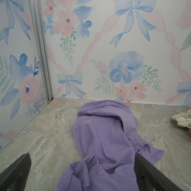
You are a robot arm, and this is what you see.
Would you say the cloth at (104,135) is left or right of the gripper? Right
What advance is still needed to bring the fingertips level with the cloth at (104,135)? About 127 mm
